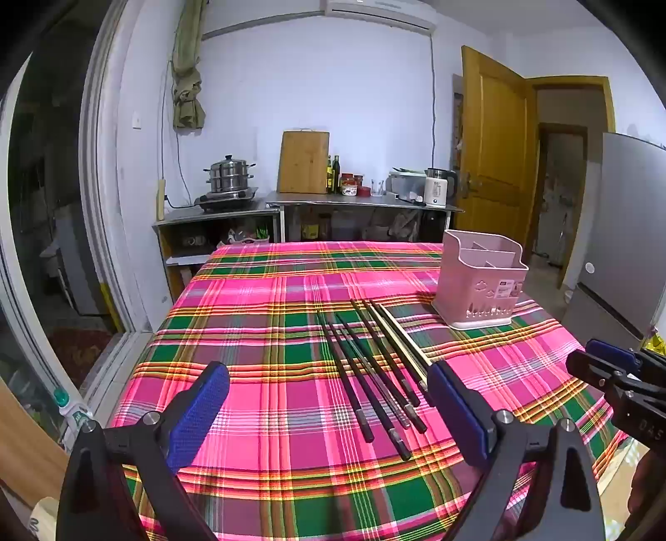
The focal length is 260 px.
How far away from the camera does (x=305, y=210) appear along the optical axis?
1.621 metres

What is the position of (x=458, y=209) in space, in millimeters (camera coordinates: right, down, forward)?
(812, -512, 1410)

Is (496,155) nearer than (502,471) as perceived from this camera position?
No

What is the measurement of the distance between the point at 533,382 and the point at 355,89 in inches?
75.11

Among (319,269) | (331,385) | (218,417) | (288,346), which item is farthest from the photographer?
(319,269)

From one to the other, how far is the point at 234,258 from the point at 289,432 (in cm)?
49.9

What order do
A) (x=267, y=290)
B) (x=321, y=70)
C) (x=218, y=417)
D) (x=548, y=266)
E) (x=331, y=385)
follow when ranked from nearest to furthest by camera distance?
(x=218, y=417) < (x=331, y=385) < (x=267, y=290) < (x=321, y=70) < (x=548, y=266)

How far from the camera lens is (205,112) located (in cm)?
129.3

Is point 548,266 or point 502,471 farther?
point 548,266

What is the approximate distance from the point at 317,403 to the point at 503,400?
231 mm

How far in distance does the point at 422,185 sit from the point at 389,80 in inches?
34.08

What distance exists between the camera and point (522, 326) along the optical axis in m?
0.377

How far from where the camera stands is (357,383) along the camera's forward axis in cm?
28.8

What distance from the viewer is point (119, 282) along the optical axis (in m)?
0.969

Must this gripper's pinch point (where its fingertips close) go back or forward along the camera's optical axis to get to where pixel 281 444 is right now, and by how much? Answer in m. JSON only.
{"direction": "forward", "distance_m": 0.082}

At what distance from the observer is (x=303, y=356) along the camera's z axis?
0.326m

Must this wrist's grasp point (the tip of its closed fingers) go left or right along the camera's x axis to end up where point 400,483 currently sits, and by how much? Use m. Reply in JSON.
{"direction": "right", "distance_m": 0.064}

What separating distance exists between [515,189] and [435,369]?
2.138m

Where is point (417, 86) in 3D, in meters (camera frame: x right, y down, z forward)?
(0.651, -1.530, 1.370)

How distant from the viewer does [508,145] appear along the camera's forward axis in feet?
4.282

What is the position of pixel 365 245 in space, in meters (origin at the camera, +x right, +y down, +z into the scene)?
(0.104, -0.133, 0.733)

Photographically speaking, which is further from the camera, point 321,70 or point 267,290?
point 321,70

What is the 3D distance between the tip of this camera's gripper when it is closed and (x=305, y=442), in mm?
144

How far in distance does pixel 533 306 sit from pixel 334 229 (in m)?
1.425

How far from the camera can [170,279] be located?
135.8 cm

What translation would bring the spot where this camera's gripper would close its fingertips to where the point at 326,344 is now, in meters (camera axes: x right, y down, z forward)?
(-0.005, 0.039, 0.218)

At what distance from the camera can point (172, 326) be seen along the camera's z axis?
359 mm
